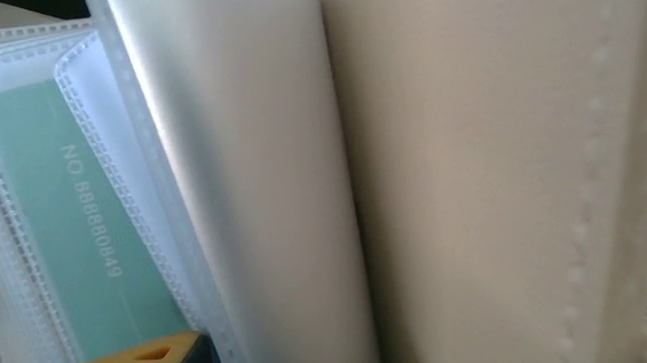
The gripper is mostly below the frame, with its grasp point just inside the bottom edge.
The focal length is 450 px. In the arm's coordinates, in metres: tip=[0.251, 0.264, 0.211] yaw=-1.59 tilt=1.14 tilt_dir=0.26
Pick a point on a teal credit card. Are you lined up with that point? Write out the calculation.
Teal credit card: at (58, 246)
Spot straight below the gripper: (308, 352)
Error right in the image ~ -0.035 m
Error up in the image ~ 0.017 m
Image right, in the arm's axes = (cos(yaw), sin(yaw)) = (cos(-1.59), sin(-1.59)) = (-0.019, -1.000)
Image up, in the arm's axes = (-sin(yaw), cos(yaw)) = (1.000, -0.019)
Move = error right * image right + error up * image up = -0.035 * (-0.019, -1.000) + 0.017 * (1.000, -0.019) = (0.018, 0.035) m
Goal = tip + move = (0.251, 0.264) + (0.018, 0.035) = (0.269, 0.299) m
Distance to move = sqrt(0.018**2 + 0.035**2) = 0.039 m
Lined up (within 0.02 m)? 0.039 >= 0.02, so no
